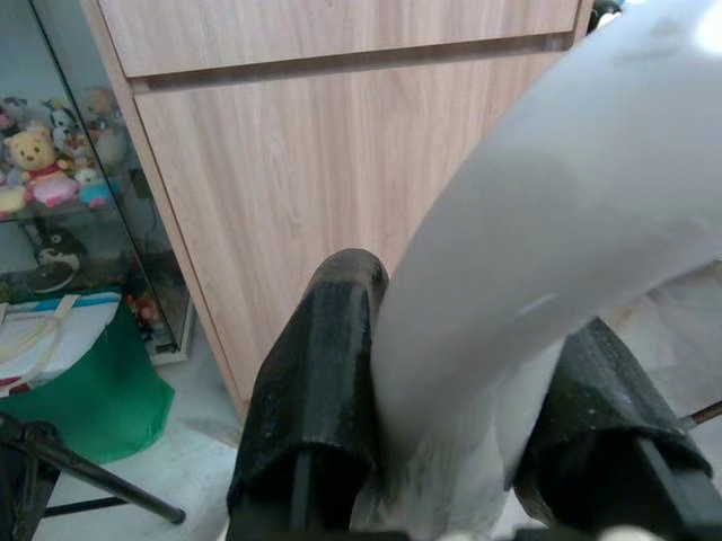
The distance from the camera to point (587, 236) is 5.8 centimetres.
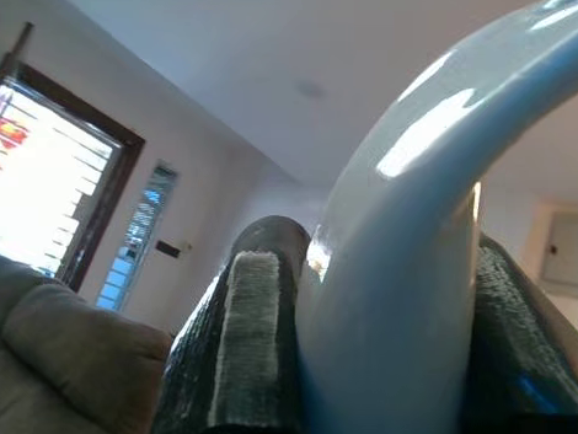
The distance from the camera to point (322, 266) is 5.8 centimetres.
